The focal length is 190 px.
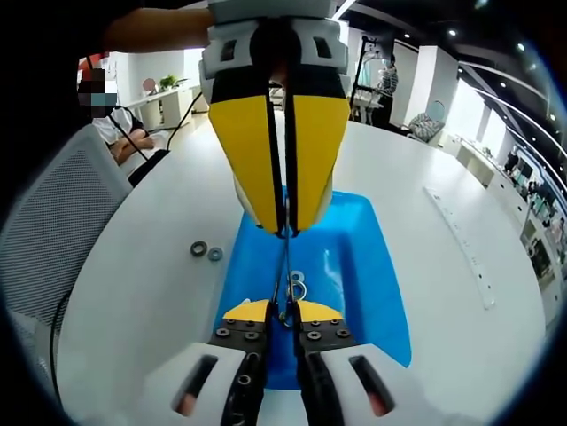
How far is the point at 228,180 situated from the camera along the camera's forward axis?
0.908 ft

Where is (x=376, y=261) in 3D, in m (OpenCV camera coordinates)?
(0.079, 0.038, 0.145)

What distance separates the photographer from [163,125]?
269.7 centimetres

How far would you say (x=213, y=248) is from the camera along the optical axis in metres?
0.185

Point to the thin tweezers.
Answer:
[287,245]

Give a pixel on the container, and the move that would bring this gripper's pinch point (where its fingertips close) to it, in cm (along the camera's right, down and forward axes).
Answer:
(363, 266), offset (7.1, -1.5, 3.6)

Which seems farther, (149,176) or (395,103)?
(395,103)

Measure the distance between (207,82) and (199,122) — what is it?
11.886 ft

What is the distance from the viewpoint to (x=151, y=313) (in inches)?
4.84

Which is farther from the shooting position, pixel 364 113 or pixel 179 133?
pixel 179 133

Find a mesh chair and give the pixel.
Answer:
[52,231]

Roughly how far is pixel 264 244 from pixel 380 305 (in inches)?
5.04

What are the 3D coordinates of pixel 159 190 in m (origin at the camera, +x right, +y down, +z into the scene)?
(-0.199, -0.042, 0.249)

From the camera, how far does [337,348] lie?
5.8 centimetres

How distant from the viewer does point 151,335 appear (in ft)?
0.356

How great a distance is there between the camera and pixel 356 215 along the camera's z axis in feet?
0.628

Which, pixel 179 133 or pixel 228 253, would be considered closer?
pixel 228 253

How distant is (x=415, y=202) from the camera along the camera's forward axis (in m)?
0.284

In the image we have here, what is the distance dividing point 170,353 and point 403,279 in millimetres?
244

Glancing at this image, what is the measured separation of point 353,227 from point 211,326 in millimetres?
172
